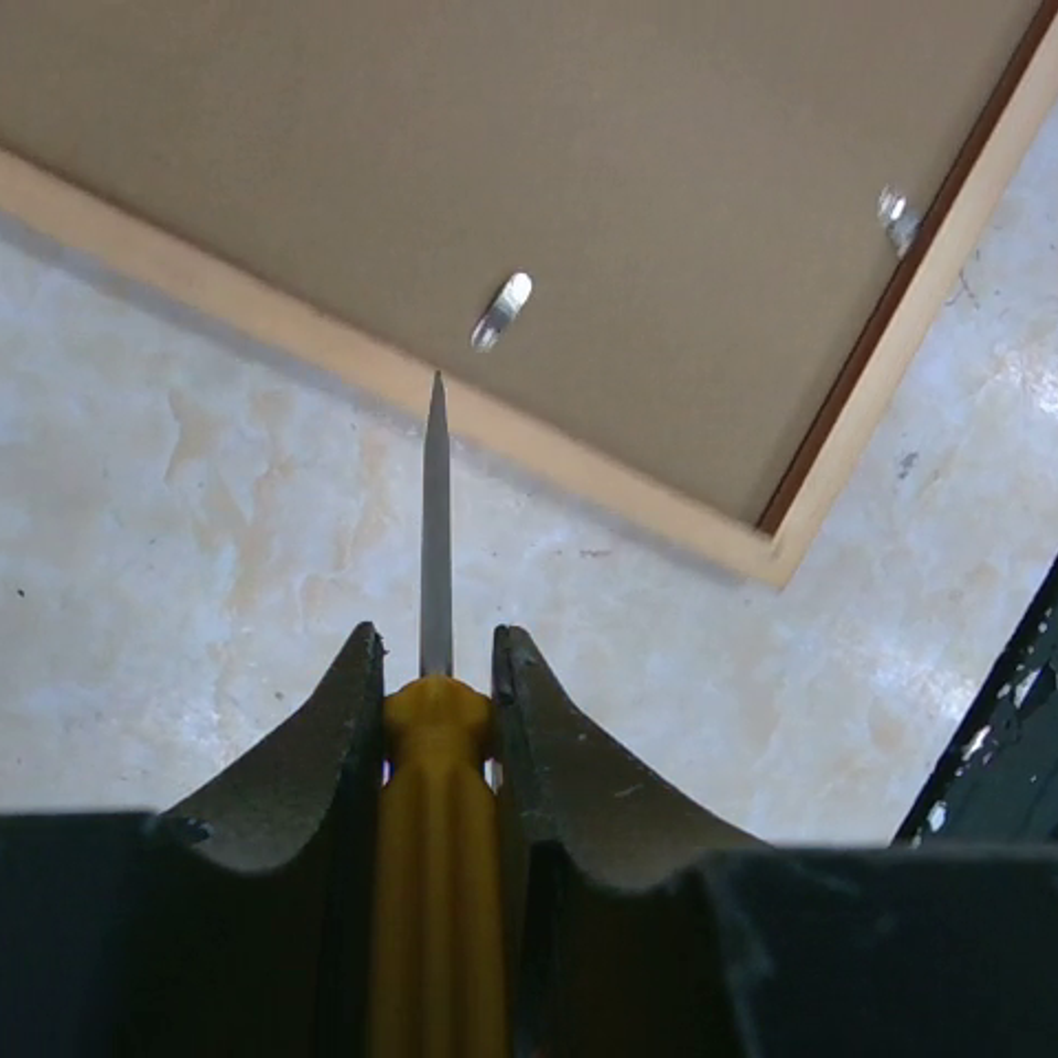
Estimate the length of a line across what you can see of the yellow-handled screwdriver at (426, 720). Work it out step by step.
Physical size ~ 1.3 cm
Edges: (384, 720), (492, 720)
Size in the image = 492 - 384 = 108 px
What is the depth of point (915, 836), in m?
0.37
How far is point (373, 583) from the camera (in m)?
0.31
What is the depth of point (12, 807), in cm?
30.4
